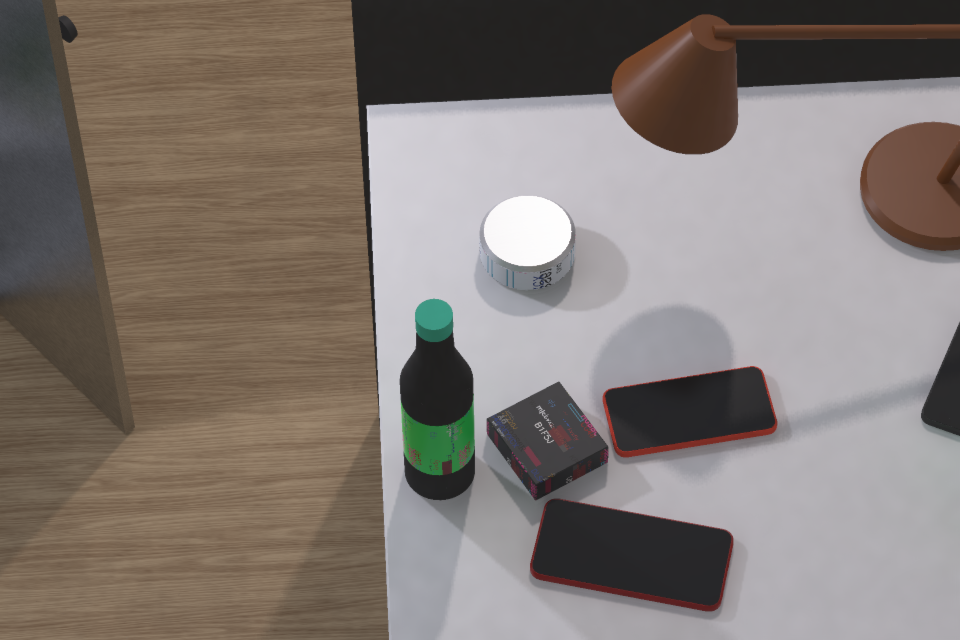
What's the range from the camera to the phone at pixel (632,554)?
2.55 m from the camera.
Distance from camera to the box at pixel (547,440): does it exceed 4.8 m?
No.
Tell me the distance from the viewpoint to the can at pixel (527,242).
Estimated at 2.70 m.
